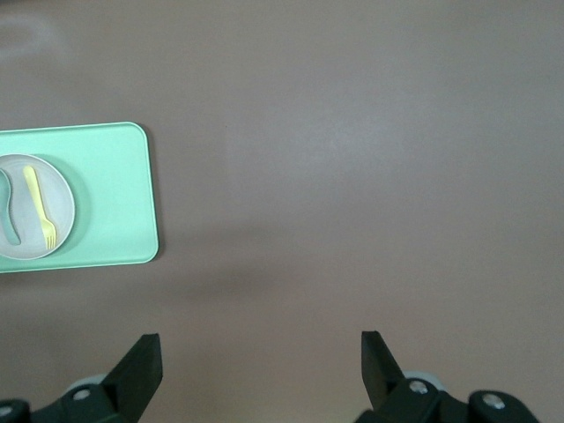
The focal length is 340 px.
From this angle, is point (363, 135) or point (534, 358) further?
point (534, 358)

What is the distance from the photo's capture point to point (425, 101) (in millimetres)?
628

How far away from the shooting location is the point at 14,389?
0.69 metres

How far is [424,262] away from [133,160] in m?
0.59

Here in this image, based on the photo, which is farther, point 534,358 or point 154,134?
point 534,358

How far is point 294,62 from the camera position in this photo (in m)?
0.62

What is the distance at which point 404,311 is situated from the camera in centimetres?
67.0

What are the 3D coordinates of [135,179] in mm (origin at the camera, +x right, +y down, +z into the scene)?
(-280, -63, 640)

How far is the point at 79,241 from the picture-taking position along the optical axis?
2.137ft

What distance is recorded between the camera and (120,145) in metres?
0.63

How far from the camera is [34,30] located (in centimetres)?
61.5

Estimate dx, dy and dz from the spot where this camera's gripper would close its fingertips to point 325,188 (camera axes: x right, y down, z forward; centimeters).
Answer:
(8.9, -10.6, 48.1)

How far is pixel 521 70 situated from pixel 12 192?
0.97m

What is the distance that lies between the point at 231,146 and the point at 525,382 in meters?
0.75

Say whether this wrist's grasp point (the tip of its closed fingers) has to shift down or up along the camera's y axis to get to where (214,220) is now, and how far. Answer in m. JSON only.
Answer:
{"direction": "up", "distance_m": 0.045}

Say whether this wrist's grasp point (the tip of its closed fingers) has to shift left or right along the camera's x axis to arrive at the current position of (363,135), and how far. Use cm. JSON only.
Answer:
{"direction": "right", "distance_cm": 15.9}

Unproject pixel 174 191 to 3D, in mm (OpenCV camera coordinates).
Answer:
(-207, -40, 646)

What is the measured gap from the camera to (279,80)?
62.4 centimetres

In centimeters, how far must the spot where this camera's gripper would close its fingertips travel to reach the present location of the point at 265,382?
59.5

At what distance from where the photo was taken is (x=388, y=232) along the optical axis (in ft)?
2.14

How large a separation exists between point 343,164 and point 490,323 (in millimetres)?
434

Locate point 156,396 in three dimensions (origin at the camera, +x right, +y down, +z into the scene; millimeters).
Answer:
(-260, 374, 689)

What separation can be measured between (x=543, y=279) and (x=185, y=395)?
74.9cm

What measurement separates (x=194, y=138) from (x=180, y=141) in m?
0.03
